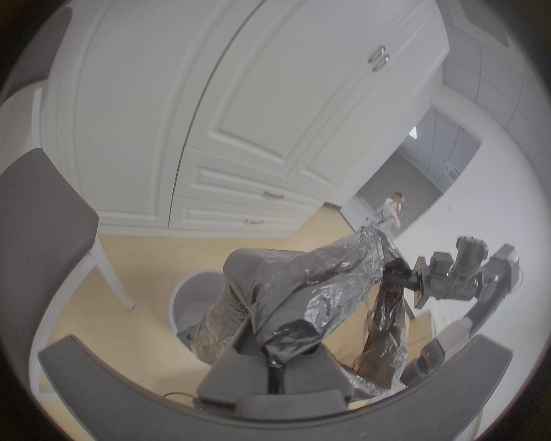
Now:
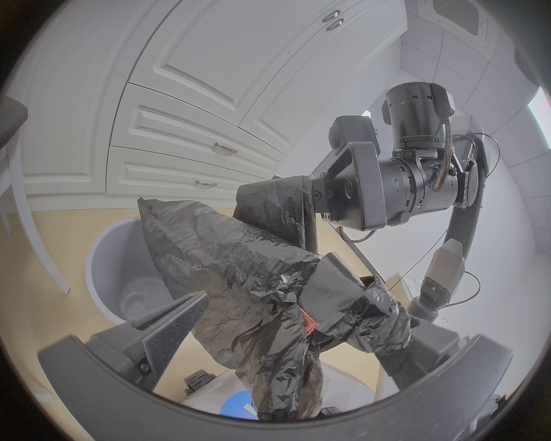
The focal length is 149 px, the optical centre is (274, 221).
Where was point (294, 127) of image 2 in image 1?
[338, 170]
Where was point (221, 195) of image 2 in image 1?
[267, 229]
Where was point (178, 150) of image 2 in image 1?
[232, 198]
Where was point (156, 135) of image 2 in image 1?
[213, 188]
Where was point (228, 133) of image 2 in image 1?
[277, 183]
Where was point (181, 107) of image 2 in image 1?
[235, 166]
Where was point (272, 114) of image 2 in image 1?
[318, 162]
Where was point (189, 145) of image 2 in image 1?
[242, 194]
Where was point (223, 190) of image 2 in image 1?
[269, 225]
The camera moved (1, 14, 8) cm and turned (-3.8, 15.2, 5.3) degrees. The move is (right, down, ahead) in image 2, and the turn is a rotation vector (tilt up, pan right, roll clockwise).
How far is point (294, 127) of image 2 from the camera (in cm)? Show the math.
Match in image 1: (338, 170)
Lens distortion: too large to triangulate
Estimated depth ≈ 67.8 cm
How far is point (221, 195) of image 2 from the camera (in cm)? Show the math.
Match in image 1: (267, 229)
Lens distortion: small
With the camera's turn undone = (267, 229) rotated by (3.8, -15.2, -5.3) degrees = (226, 222)
Parallax in y = 222 − 195 = 27 px
Pixels from centre = 222 − 221 = 1 px
Depth = (focal length × move down − pixels from centre × move ahead) / parallax = (149 × 14 − 1 × 8) / 27 = (2086 − 8) / 27 = 2078 / 27 = 77.0 cm
